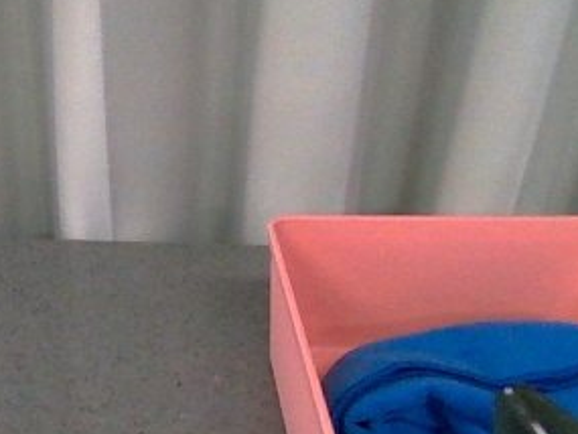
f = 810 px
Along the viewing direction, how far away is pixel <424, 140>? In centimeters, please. 72.3
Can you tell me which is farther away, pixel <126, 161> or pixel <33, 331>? pixel <126, 161>
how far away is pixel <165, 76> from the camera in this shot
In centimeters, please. 63.7
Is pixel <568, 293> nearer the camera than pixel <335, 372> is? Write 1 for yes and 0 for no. 0
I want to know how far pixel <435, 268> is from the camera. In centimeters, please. 57.2
